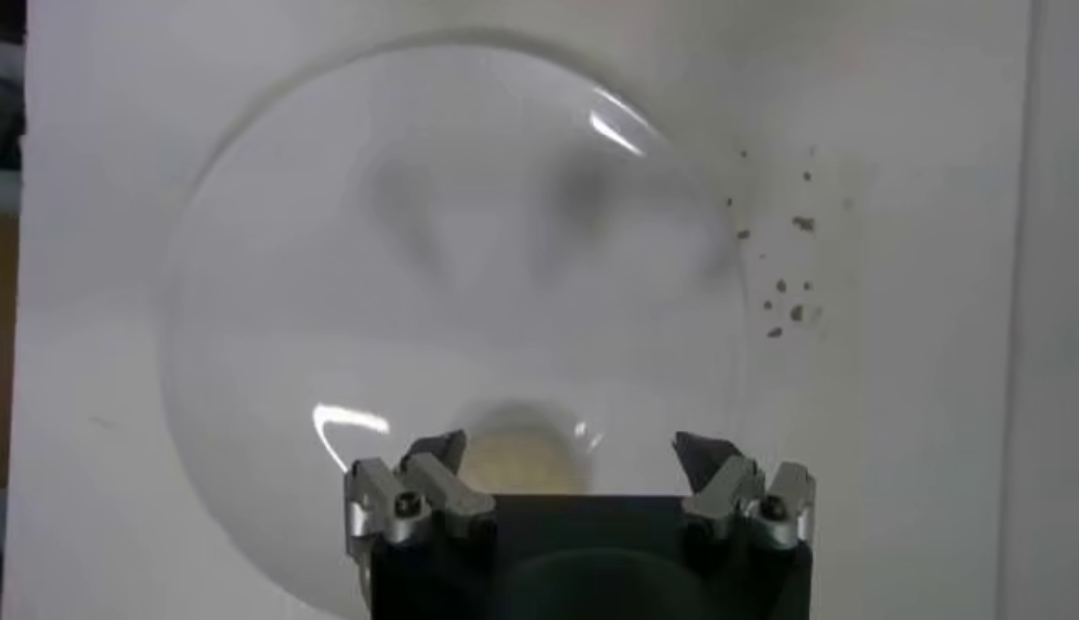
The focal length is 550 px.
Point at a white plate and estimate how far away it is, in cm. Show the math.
Location: (456, 255)
Opposite edges: (166, 409), (715, 202)
Apparent span = √((715 - 166)² + (409 - 202)²) = 587 px
Real span ≈ 31.4 cm
Distance from the camera = focal length × real span / apparent span = 550 × 31.4 / 587 = 29.4 cm
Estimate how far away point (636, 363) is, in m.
0.33
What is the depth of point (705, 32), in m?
0.33
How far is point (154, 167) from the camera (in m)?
0.30
